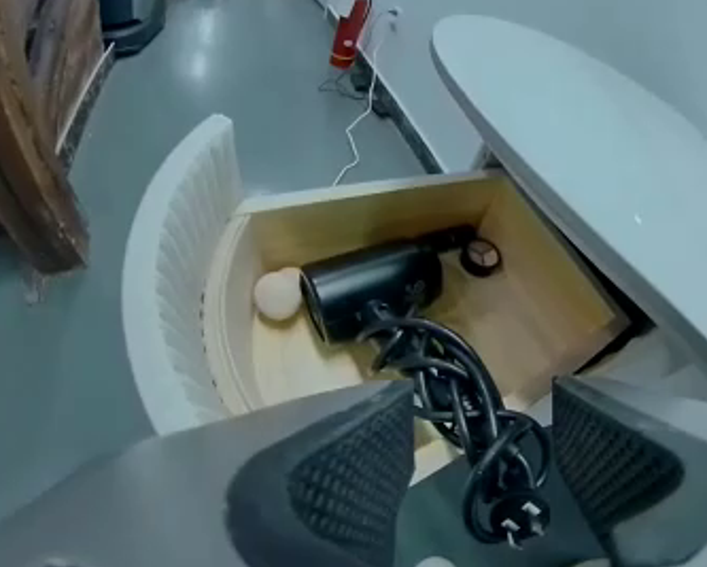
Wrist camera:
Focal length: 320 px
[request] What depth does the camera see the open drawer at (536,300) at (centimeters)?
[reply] It's roughly 32.0 centimeters from the lens.
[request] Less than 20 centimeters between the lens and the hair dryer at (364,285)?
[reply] No
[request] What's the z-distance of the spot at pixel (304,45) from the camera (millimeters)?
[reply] It's 1696 millimeters away.
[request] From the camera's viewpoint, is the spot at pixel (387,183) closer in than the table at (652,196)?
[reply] No
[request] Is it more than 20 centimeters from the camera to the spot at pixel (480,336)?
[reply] Yes
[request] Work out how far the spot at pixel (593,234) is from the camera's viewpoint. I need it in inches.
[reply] 4.1 inches or so.
